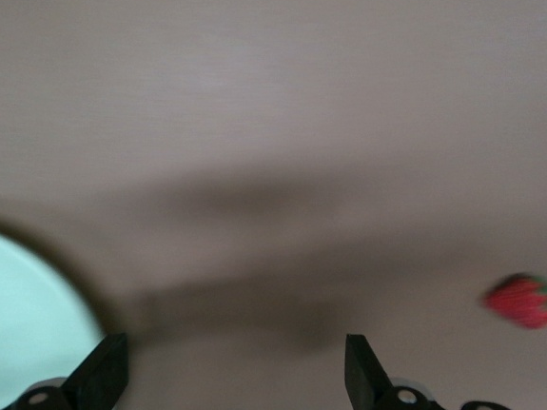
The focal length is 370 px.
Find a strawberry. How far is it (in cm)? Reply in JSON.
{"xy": [521, 300], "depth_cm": 22.2}
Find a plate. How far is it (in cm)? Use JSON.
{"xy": [10, 323], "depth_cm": 21.2}
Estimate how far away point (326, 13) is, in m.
0.199
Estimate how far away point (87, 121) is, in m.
0.202
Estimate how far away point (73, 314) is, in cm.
20.5
